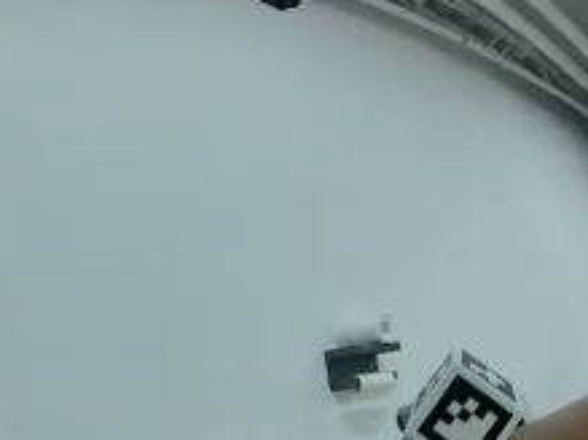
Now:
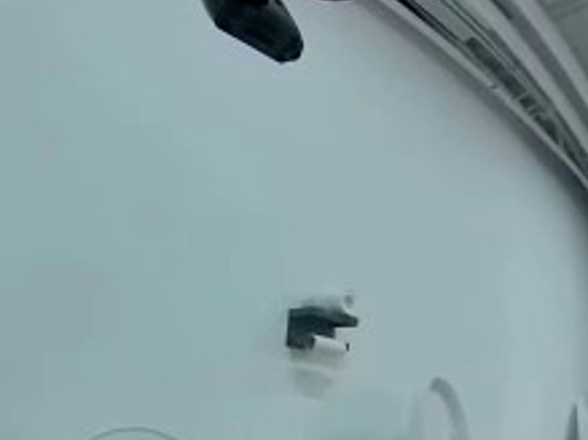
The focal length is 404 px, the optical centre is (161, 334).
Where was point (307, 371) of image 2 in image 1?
[358, 411]
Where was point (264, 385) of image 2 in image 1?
[312, 437]
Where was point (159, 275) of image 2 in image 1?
[177, 357]
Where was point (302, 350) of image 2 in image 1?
[347, 391]
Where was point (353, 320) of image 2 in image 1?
[394, 345]
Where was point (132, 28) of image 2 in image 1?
[83, 96]
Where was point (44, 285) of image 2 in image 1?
[58, 403]
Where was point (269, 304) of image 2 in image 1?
[302, 352]
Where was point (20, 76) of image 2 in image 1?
out of view
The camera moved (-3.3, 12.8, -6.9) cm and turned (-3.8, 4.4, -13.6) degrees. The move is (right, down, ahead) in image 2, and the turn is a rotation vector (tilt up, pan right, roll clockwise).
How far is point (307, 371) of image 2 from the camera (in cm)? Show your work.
In image 1: (358, 411)
Lens distortion: too large to triangulate
Depth by eye ≈ 106.5 cm
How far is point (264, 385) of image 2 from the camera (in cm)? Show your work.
In image 1: (312, 437)
Lens distortion: too large to triangulate
Depth by eye ≈ 101.1 cm
